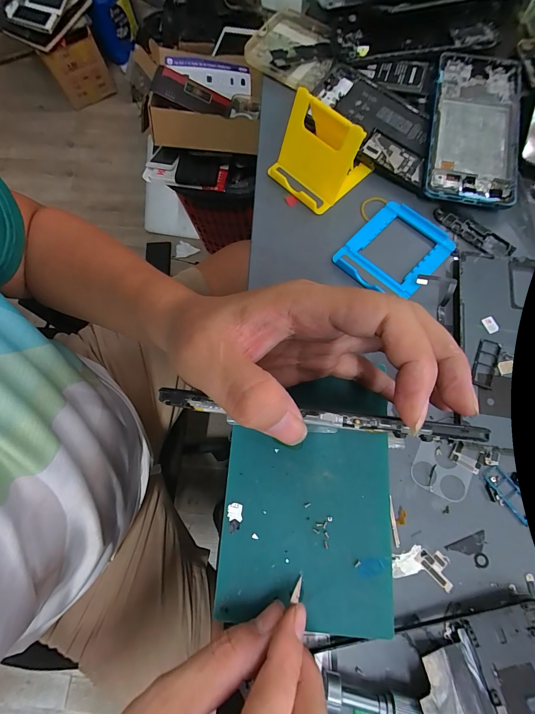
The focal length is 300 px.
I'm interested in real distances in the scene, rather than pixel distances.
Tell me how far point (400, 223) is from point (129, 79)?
1684mm

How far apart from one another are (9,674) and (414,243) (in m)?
1.311

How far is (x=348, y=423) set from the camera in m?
0.142

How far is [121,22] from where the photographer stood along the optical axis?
1258mm

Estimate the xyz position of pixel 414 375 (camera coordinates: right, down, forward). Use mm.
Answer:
(61, 7, 125)

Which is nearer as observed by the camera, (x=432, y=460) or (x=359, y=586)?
(x=359, y=586)

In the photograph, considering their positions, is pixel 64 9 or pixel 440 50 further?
pixel 64 9

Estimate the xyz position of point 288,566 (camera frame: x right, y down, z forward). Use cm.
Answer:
(1.3, 13.0, 18.8)

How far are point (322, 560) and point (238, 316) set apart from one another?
0.159 metres

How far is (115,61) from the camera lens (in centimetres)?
133.1

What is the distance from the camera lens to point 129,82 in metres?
1.276

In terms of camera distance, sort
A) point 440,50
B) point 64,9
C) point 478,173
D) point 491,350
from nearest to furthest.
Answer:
point 491,350 < point 478,173 < point 440,50 < point 64,9

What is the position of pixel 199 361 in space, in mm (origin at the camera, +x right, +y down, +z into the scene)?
(-29, 2, 131)

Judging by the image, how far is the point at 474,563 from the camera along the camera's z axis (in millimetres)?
199

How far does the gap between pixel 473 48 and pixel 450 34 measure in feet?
0.087

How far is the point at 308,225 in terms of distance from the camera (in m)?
0.284

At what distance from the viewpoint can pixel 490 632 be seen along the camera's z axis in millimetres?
183

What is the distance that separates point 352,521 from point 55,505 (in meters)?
0.253

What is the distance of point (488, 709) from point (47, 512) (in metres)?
0.334

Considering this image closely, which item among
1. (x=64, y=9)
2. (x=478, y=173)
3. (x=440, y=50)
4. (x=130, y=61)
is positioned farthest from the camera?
(x=130, y=61)

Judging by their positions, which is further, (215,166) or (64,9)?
(64,9)

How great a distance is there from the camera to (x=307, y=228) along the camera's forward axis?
286mm

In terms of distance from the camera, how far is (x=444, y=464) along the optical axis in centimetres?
21.6
